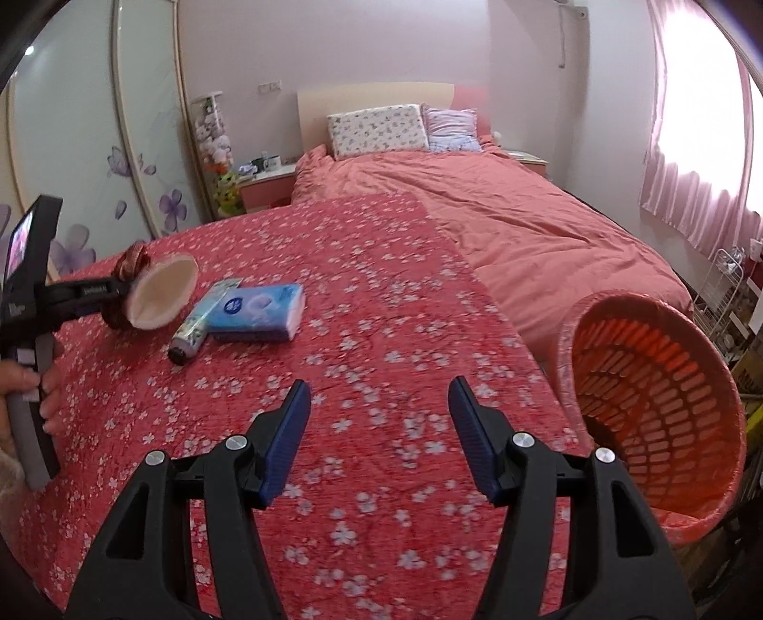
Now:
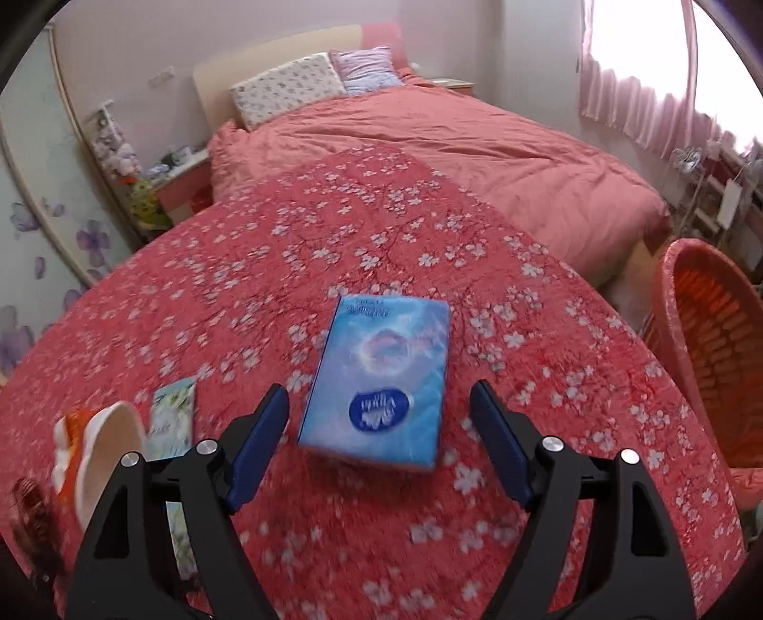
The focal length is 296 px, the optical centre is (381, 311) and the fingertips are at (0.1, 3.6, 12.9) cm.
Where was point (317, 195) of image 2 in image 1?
[350, 224]
